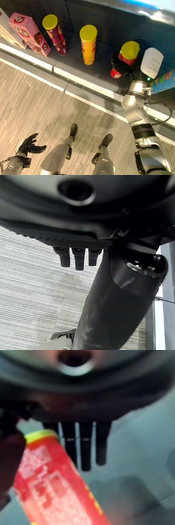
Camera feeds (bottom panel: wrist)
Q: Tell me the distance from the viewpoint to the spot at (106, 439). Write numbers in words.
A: twelve centimetres
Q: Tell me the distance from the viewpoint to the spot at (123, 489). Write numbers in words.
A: twenty-six centimetres
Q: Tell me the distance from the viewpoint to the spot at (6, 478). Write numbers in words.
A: eight centimetres
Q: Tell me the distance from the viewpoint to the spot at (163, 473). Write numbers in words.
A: twenty-five centimetres
